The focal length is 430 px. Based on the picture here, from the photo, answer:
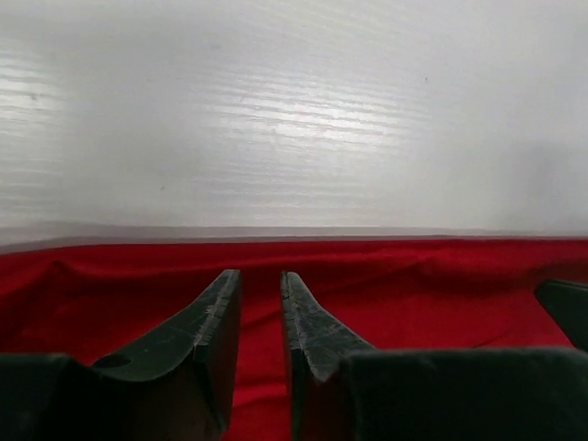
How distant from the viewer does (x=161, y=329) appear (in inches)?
3.69

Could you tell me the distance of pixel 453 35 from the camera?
0.222 m

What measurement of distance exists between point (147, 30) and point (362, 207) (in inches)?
5.15

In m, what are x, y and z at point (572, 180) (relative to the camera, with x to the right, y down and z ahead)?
(0.186, -0.026, 0.293)

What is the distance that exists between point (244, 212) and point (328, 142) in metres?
0.053

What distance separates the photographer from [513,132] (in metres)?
0.258

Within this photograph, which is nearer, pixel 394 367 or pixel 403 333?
pixel 394 367

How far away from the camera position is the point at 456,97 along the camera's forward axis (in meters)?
0.234

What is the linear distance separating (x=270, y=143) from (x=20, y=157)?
4.02 inches

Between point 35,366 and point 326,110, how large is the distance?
184 mm

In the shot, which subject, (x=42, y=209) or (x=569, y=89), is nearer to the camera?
(x=42, y=209)

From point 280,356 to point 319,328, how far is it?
14.9cm

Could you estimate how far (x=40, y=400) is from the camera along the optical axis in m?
0.038

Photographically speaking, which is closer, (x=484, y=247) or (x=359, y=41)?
(x=359, y=41)

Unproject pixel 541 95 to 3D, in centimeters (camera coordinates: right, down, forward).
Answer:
(14.6, -7.4, 25.9)

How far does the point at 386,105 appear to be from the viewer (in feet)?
0.714

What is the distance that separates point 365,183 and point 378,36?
0.230ft

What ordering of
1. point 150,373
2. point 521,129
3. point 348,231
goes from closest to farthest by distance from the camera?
1. point 150,373
2. point 348,231
3. point 521,129

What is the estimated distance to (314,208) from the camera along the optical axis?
218mm

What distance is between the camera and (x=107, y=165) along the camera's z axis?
172 mm

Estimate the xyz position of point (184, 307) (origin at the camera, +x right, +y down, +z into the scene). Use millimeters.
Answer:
(-27, 21, 105)

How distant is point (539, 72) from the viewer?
0.830 ft

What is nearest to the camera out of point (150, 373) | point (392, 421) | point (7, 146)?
point (392, 421)
